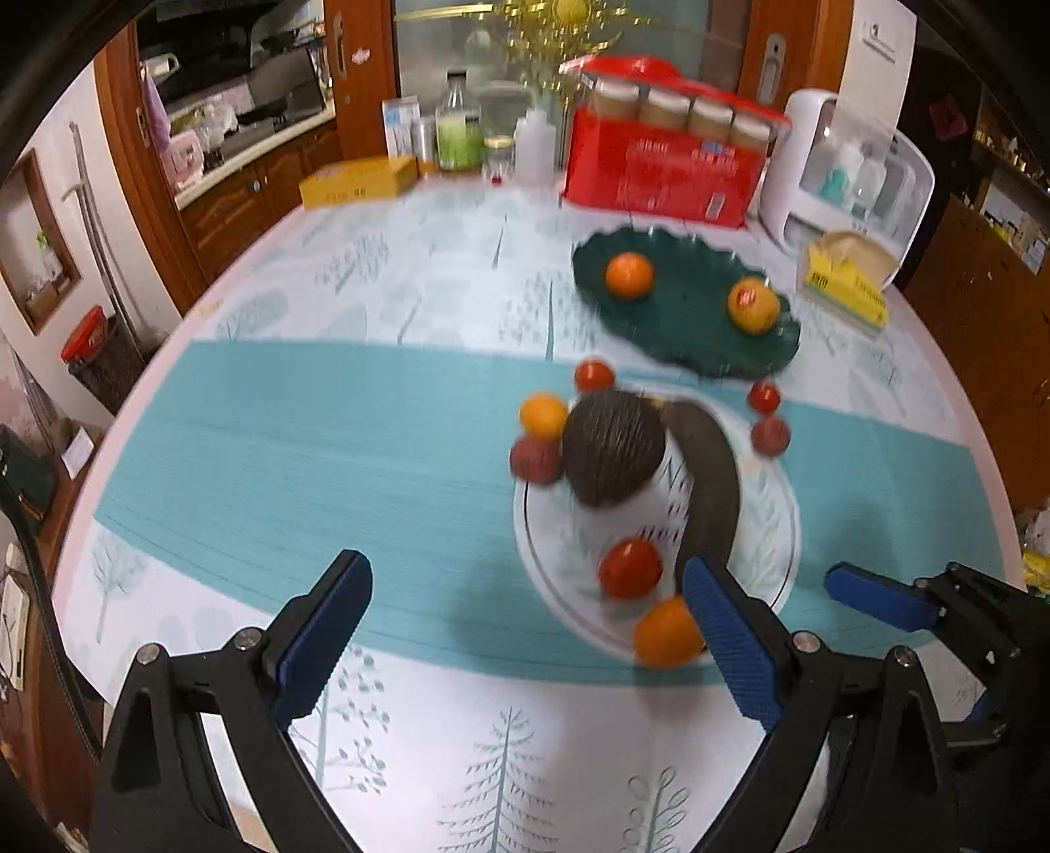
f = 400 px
**From the camera's view, the space between the small orange at pixel 667,634 and the yellow tissue pack lies on which side of the yellow tissue pack, left or right?**
left

**Suppose the arm on whichever side of the frame is closer handles the yellow tissue pack. Is that the left-side arm?**
no

**In a horizontally flipped print of this photo, which half, right or left, should you tell a friend to check for the blackened banana?**
left

